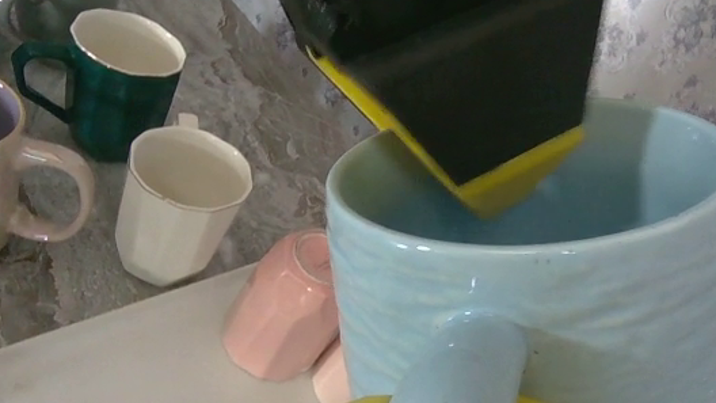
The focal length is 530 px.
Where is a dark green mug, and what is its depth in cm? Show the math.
Pixel: (124, 61)
Endpoints: (60, 118), (150, 20)
Size in the image = √((150 - 60)² + (118 - 20)²) = 133 px
True size ≈ 11.2 cm
Depth = focal length · true size / size in the image = 530 · 11.2 / 133 = 44.6 cm
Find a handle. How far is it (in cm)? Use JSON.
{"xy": [37, 154], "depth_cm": 33.2}
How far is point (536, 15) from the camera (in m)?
0.110
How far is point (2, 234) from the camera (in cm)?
36.3
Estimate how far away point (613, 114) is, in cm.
14.0
